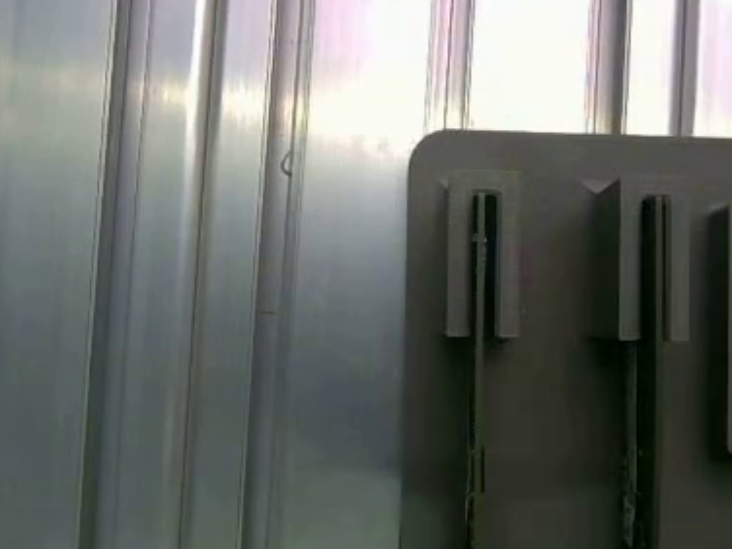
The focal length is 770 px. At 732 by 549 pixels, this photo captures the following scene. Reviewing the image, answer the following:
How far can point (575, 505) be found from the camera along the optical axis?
176 mm

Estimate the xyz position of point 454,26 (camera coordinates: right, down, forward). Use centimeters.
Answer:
(2.3, -6.3, 19.6)

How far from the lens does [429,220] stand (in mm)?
185

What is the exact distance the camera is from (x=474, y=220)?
0.164 m

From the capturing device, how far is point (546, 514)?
17.6 centimetres

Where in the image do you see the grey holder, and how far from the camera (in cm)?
[557,466], 17.7 cm

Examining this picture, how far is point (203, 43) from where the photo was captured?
198mm

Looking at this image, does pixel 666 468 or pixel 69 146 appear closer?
pixel 666 468

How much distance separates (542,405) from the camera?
17.8 centimetres

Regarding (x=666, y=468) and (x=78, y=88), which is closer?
(x=666, y=468)

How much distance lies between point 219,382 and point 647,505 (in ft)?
0.342

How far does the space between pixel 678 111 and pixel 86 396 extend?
0.164m

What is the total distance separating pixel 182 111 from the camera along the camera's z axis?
7.76 inches

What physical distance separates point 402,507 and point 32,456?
9.1 centimetres

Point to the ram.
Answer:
(479, 405)

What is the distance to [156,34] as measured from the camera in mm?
199

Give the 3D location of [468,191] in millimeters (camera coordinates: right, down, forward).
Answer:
(22, -18, 165)

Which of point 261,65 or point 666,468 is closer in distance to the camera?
point 666,468

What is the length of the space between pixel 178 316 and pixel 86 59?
0.224 ft
